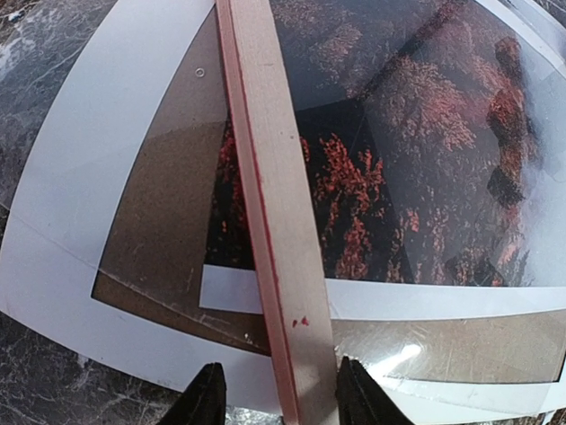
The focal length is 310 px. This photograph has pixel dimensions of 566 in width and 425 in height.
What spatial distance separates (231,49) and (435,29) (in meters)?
0.127

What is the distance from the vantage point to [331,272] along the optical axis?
0.117 m

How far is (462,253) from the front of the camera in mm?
132

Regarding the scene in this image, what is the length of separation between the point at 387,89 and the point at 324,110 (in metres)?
0.037

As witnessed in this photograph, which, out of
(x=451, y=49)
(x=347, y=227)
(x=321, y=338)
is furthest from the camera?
(x=451, y=49)

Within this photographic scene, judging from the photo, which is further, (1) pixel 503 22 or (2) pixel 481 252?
(1) pixel 503 22

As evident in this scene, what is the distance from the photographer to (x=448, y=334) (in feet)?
0.411

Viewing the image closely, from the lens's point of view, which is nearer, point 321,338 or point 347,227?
point 321,338

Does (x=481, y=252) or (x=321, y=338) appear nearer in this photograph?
(x=321, y=338)

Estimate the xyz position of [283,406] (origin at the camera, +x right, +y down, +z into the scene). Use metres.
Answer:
(0.001, 0.074, 0.102)

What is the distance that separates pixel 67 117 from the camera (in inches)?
4.26

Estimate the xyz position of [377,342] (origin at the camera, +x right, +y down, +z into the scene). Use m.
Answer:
(0.040, 0.055, 0.118)

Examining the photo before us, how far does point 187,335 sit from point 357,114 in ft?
0.381

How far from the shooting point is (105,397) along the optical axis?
3.90 inches

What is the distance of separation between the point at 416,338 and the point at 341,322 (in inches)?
1.54

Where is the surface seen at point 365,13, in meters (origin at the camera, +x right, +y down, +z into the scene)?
(0.045, -0.108, 0.139)

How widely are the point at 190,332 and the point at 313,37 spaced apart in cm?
14.0

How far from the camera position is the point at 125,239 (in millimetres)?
108

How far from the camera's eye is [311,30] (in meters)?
0.131

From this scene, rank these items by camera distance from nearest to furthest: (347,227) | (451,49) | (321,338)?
1. (321,338)
2. (347,227)
3. (451,49)

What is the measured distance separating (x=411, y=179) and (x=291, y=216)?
65mm

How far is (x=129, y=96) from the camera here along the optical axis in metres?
0.114

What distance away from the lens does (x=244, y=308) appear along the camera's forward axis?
11.2 centimetres
